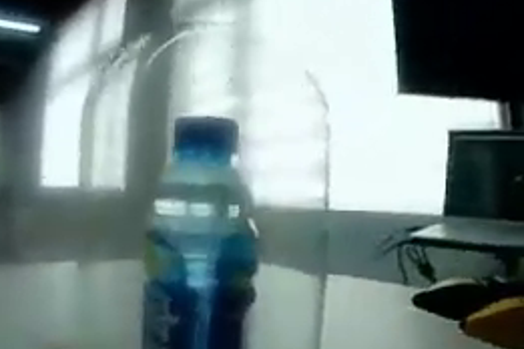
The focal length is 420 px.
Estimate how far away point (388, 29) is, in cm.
138.2
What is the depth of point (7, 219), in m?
1.056
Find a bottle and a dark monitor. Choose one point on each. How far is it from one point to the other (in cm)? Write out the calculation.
Bottle: pixel (199, 241), depth ≈ 23.6 cm
Dark monitor: pixel (512, 33), depth ≈ 74.2 cm
Offset across the image ≈ 84.3 cm
Depth offset = 74.2 - 23.6 = 50.6 cm
Distance = √(offset across the image² + depth offset²) = √(84.3² + 50.6²) = 98.3 cm
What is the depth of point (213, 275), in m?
0.237
